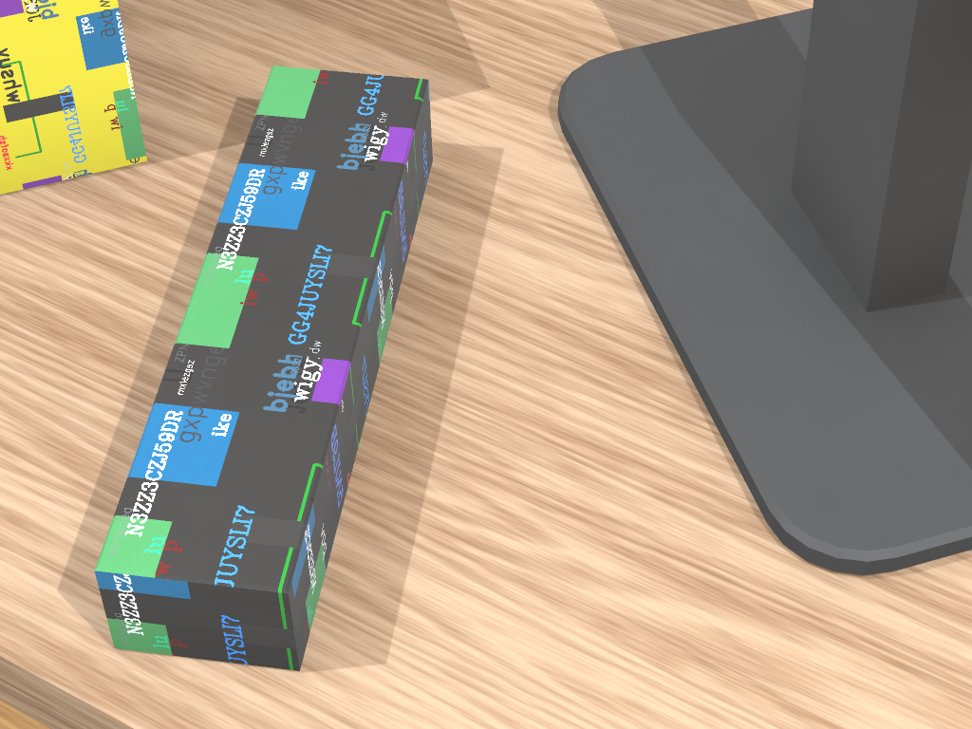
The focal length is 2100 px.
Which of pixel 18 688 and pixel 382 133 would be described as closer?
pixel 18 688

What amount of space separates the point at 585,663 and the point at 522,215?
16.8 cm

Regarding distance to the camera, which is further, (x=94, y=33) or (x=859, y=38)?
(x=94, y=33)

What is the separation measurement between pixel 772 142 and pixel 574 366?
107 mm

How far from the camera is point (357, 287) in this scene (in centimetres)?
58.5

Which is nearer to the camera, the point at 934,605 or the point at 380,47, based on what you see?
the point at 934,605

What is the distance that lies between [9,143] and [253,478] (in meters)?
0.173

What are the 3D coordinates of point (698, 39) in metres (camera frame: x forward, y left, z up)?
(0.695, -0.070, 0.108)

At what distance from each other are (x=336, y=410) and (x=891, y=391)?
157 mm

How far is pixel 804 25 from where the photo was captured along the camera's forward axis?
69.9cm

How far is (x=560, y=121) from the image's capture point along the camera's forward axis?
678 mm

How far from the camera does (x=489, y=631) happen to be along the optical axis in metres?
0.548

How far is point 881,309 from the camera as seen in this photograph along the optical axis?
61.0 cm

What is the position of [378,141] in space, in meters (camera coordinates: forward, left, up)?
(0.626, 0.032, 0.066)

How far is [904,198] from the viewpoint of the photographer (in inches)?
22.77

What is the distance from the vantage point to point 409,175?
629mm

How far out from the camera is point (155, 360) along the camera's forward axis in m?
0.615
